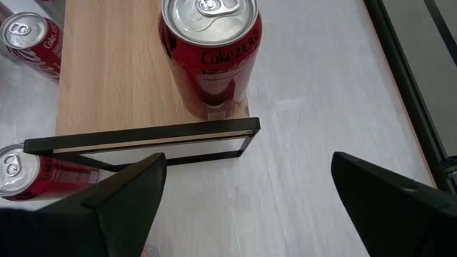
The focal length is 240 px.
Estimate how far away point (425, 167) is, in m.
0.388
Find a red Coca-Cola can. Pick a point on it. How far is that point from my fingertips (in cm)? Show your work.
Where the fingertips would meet: pixel (251, 169), depth ≈ 10.9 cm
Red Coca-Cola can: pixel (32, 35), depth ≈ 28.8 cm
Ahead = object depth − fingertip depth = 28.8 − 10.9 = 17.9 cm
Right of the fingertips ≈ -25.4 cm
Down from the fingertips ≈ -13.5 cm
Straight-line distance = √(ahead² + right² + down²) = √(17.9² + (-25.4)² + (-13.5)²) = 33.9 cm
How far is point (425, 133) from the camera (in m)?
0.397
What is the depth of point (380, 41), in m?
0.457
